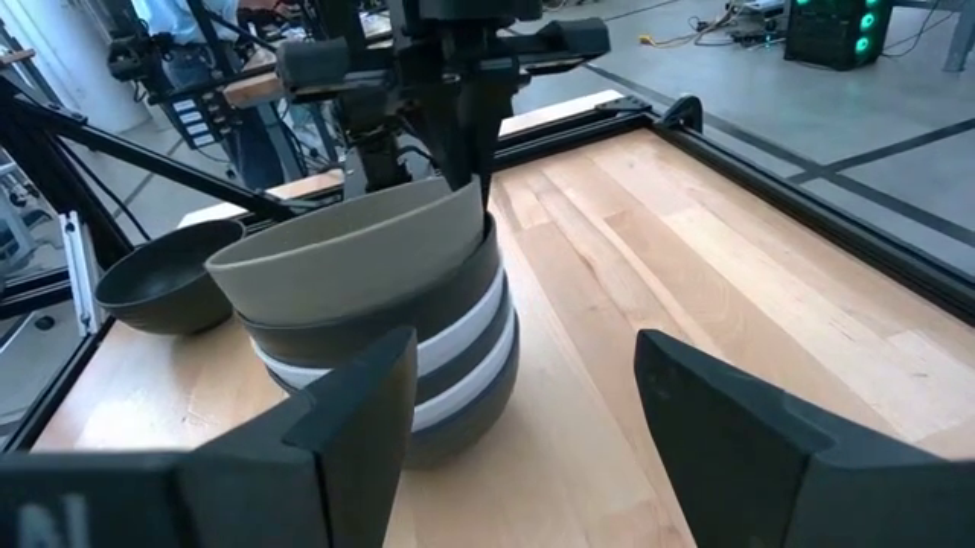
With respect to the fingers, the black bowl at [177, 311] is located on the left.
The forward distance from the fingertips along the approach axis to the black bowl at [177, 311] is thirty centimetres.
